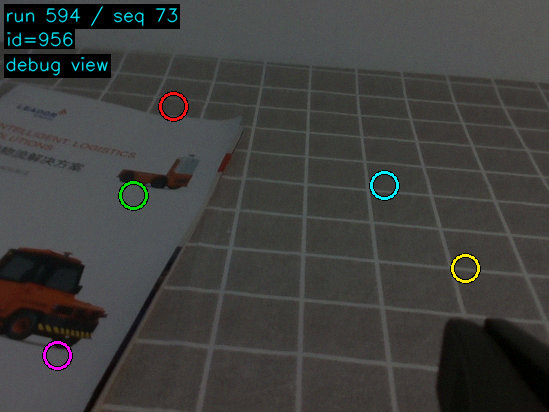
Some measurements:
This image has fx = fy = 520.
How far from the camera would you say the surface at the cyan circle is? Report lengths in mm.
Its depth is about 408 mm.
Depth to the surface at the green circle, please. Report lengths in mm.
Roughly 375 mm.
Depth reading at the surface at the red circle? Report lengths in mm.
476 mm.
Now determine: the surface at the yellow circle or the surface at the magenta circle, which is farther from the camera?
The surface at the yellow circle is further.
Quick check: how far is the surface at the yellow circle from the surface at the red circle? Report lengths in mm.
Looks like 288 mm.
